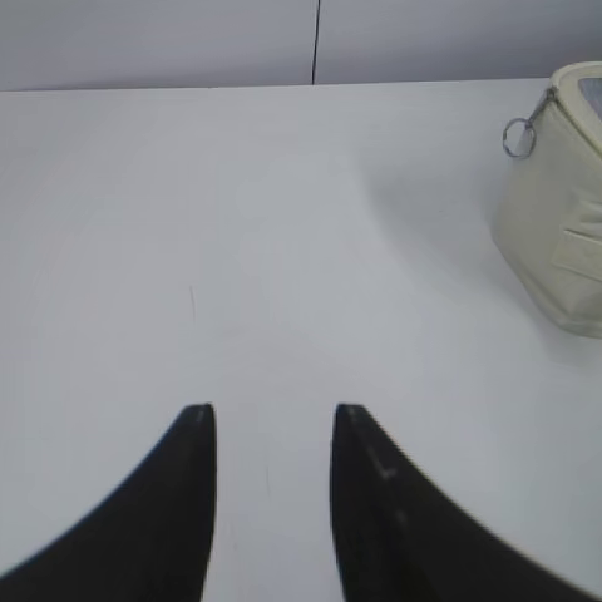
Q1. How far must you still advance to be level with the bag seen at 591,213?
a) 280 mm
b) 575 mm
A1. a

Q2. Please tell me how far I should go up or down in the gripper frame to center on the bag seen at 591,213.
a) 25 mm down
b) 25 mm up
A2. a

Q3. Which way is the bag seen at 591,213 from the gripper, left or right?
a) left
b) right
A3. b

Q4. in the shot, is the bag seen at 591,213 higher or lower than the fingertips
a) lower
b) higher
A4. b

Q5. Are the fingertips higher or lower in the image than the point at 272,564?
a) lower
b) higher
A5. b

